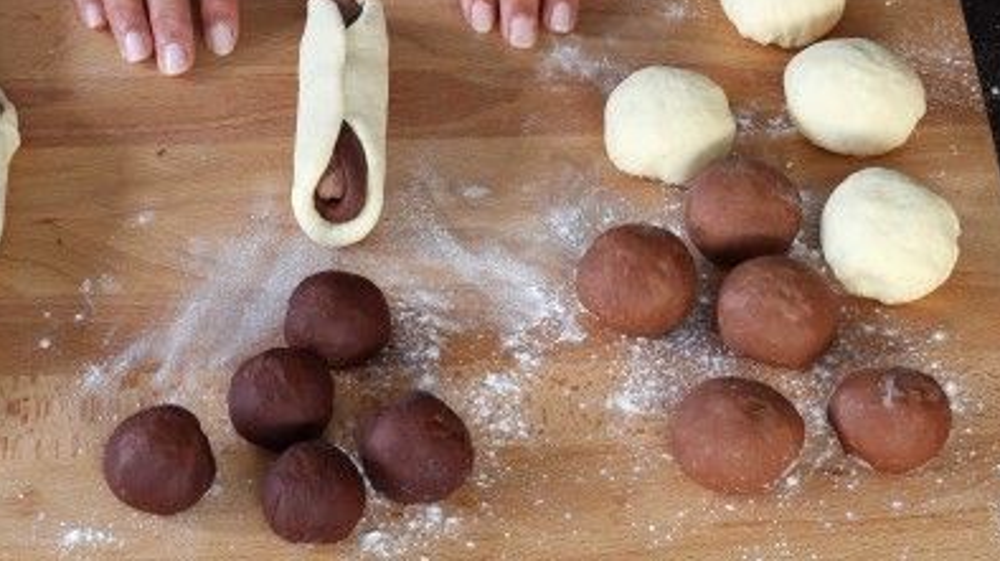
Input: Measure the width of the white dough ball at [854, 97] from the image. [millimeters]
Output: Roughly 84 millimeters.
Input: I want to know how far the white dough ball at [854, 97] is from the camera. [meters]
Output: Roughly 1.724 meters.
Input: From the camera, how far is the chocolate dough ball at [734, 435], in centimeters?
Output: Roughly 157.4 centimeters.
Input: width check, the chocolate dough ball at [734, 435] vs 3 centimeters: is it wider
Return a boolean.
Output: True
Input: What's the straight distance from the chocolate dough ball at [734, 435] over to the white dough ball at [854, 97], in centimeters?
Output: Roughly 25.0 centimeters.
